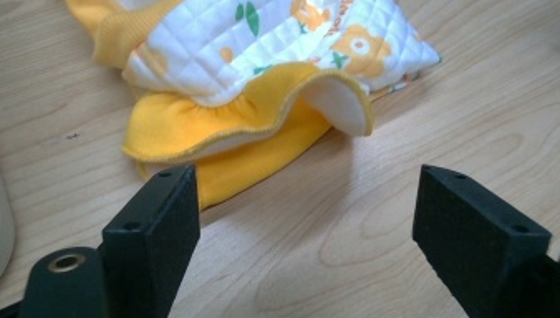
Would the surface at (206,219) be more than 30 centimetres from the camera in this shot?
No

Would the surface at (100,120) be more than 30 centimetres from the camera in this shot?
No

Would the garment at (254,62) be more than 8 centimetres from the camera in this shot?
Yes

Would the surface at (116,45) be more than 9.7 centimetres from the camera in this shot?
Yes

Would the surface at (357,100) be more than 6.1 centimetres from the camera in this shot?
Yes

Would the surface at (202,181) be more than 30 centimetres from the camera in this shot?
No

